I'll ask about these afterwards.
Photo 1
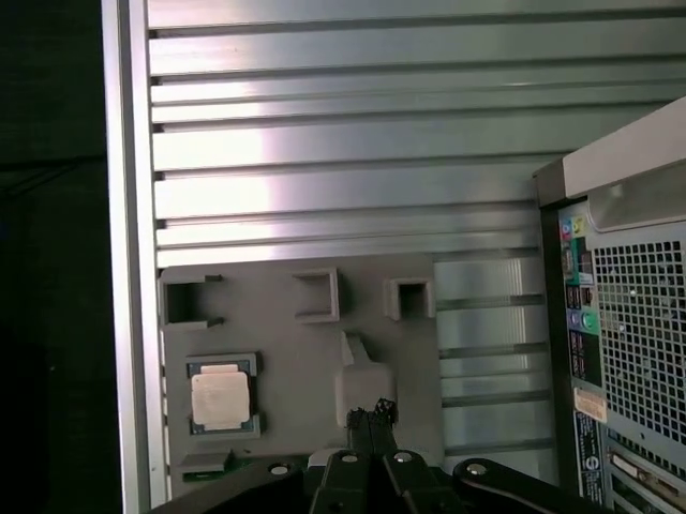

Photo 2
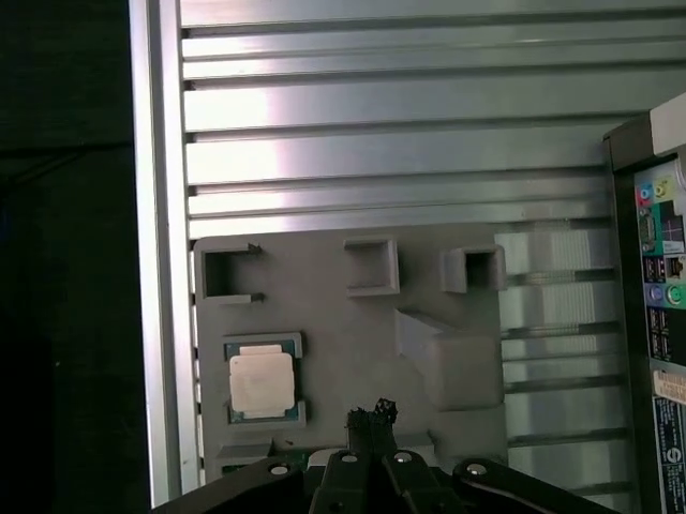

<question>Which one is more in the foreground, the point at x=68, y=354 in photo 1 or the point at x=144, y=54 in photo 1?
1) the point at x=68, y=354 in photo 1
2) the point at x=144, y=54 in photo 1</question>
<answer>2</answer>
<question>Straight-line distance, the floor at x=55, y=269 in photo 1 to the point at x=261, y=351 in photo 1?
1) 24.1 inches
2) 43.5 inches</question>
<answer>2</answer>
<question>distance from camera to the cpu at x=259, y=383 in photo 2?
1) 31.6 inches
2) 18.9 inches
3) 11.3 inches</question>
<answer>3</answer>
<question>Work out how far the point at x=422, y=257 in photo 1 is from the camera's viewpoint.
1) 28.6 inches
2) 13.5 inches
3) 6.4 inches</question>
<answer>2</answer>
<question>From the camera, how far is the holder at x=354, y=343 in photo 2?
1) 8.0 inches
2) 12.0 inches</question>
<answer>2</answer>
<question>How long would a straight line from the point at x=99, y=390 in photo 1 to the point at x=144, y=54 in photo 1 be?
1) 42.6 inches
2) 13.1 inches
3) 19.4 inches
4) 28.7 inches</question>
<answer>1</answer>
